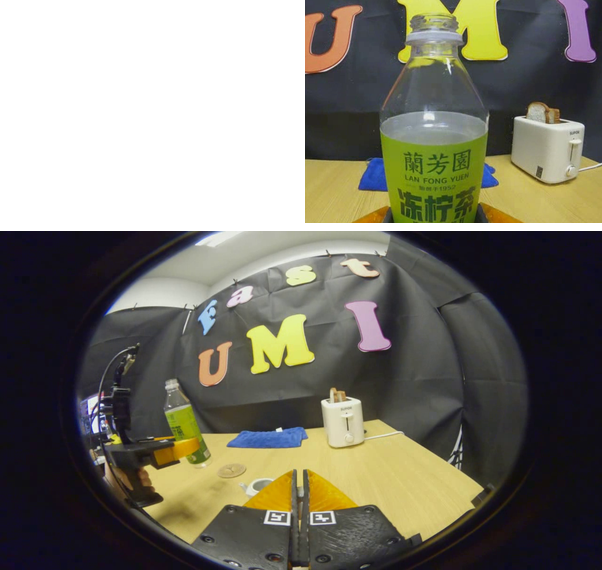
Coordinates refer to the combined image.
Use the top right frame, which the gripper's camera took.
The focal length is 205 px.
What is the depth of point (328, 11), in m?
0.577
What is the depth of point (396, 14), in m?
0.576
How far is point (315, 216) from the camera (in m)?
0.296
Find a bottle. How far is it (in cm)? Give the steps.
Position in the image: (435, 172)
Opposite edges: (381, 139), (487, 139)
Size in the image = 487 - 381 = 106 px
Real size: about 5.2 cm
Distance = focal length * real size / size in the image = 205 * 5.2 / 106 = 10.1 cm
